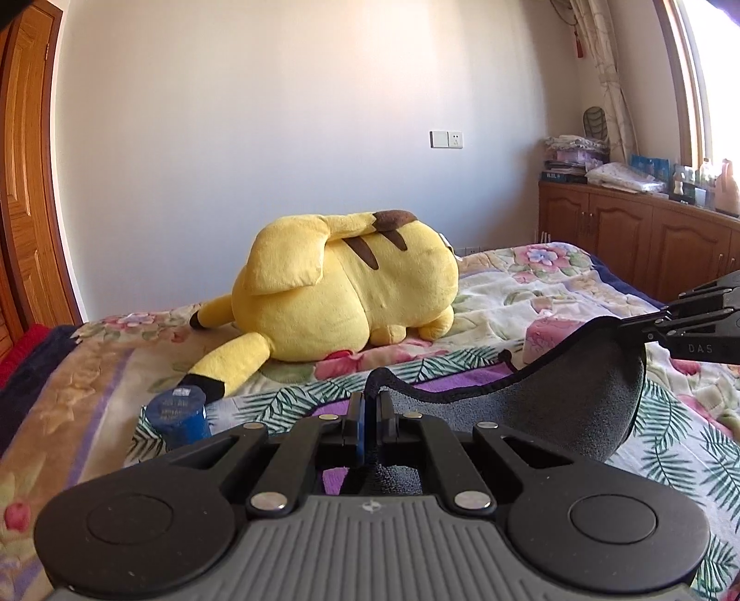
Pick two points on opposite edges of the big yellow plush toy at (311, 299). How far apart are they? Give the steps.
True span ≈ 22.5 cm
Endpoints: (289, 216), (327, 355)
Span in the image = √((327 - 289)² + (355 - 216)²) = 144 px
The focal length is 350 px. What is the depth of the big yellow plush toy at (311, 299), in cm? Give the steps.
Distance from the camera = focal length × true span / span in the image = 350 × 22.5 / 144 = 54.7 cm
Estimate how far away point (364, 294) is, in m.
0.54
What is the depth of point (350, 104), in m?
1.30
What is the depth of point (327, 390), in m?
0.43
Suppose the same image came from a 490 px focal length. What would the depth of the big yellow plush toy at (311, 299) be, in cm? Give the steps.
Distance from the camera = focal length × true span / span in the image = 490 × 22.5 / 144 = 76.6 cm
